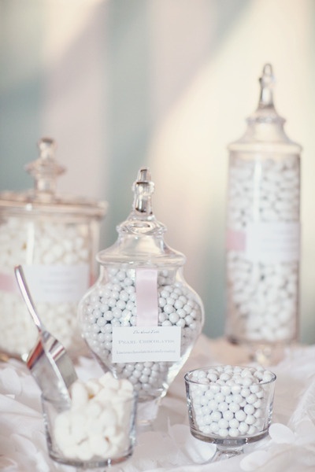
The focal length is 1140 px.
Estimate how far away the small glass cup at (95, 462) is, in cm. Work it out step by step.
Endpoints: (45, 432), (135, 432)
True size ≈ 8.9 cm
Size in pixels = 135 - 45 = 90 px
Distance from the camera = focal length × true size / size in pixels = 1140 × 8.9 / 90 = 112.7 cm
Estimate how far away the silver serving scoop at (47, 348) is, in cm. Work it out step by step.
Endpoints: (14, 269), (74, 382)
True size ≈ 13.5 cm
Size in pixels = √((74 - 14)² + (382 - 269)²) = 128 px
Distance from the camera = focal length × true size / size in pixels = 1140 × 13.5 / 128 = 120.2 cm
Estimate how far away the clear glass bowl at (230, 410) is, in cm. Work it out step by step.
Endpoints: (187, 409), (272, 409)
True size ≈ 9.1 cm
Size in pixels = 272 - 187 = 85 px
Distance from the camera = focal length × true size / size in pixels = 1140 × 9.1 / 85 = 122.0 cm
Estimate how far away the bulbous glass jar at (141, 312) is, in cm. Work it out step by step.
Endpoints: (147, 170), (141, 423)
True size ≈ 29.4 cm
Size in pixels = √((147 - 141)² + (423 - 170)²) = 253 px
Distance from the camera = focal length × true size / size in pixels = 1140 × 29.4 / 253 = 132.5 cm
